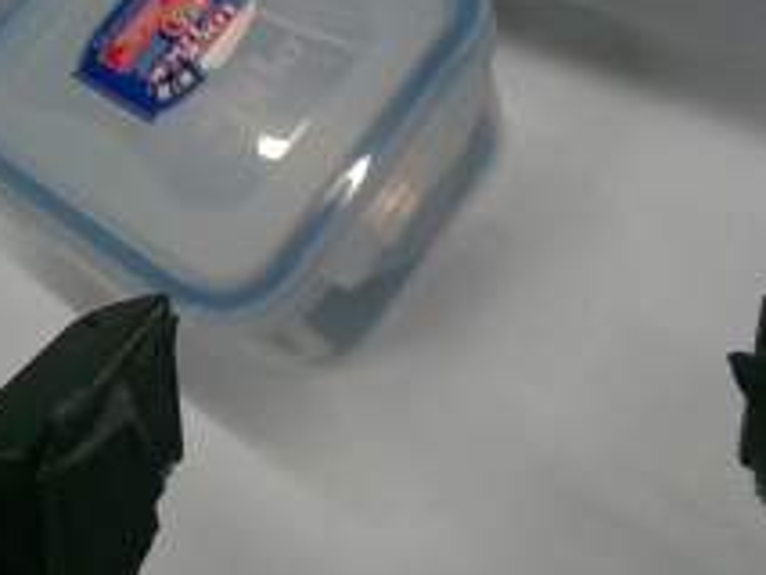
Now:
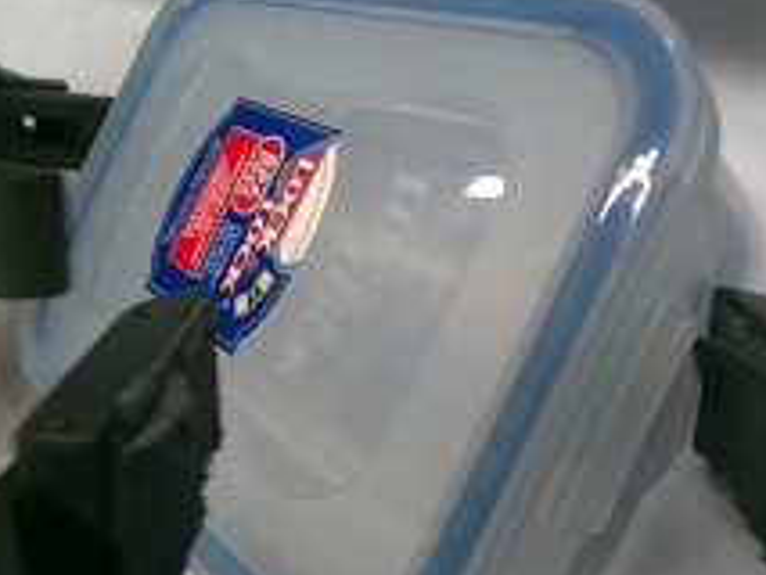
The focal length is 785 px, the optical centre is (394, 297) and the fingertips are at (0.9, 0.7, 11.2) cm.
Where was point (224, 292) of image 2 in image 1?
[149, 82]
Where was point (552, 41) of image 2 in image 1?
out of view
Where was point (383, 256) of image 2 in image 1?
[281, 72]
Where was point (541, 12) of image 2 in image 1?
out of view
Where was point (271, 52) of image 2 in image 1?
out of view
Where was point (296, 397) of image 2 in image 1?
[203, 152]
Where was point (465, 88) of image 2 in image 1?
out of view
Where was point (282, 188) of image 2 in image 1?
[207, 21]
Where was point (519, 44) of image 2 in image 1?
out of view
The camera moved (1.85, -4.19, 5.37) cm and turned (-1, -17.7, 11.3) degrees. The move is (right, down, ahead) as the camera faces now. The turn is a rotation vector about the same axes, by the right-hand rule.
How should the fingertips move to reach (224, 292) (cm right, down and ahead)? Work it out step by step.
In image 1: (149, 82)
Lens distortion: small
Corrected for the turn = (149, 82) rotated by (1, 17.7, -11.3) degrees = (361, 105)
Shift in y = 105 − 292 = -187 px
Pixels from centre = 105 − 297 = -192 px
Depth = (focal length × move down − pixels from centre × move ahead) ÷ shift = (785 × (-4.19) − (-192) × 5.37) ÷ (-187) = (-3289.15 − (-1031.04)) ÷ (-187) = -2258.11 ÷ (-187) = 12.1 cm
Right of the camera = (x − centre x) × depth ÷ focal length = (224 − 394) × 12.1 ÷ 785 = -2.6 cm
Down from the camera = (y − centre y) × depth ÷ focal length = (292 − 297) × 12.1 ÷ 785 = -0.1 cm
Offset = (right, down, depth) − fingertips = (-2.6, -0.1, 12.1) − (0.9, 0.7, 11.2) = (-3.5, -0.8, 0.9) cm
Would closing now pinch that exact spot? maybe
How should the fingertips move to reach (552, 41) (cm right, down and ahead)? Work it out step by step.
In image 1: out of view, so can't triangulate
Depth ≈ 9.7 cm
Right of the camera = (x − centre x) × depth ÷ focal length = (552 − 394) × 9.7 ÷ 785 = 2.0 cm
Down from the camera = (y − centre y) × depth ÷ focal length = (41 − 297) × 9.7 ÷ 785 = -3.2 cm
Offset = (right, down, depth) − fingertips = (2.0, -3.2, 9.7) − (0.9, 0.7, 11.2) = (1.1, -3.9, -1.5) cm
Would closing now pinch that exact spot? no
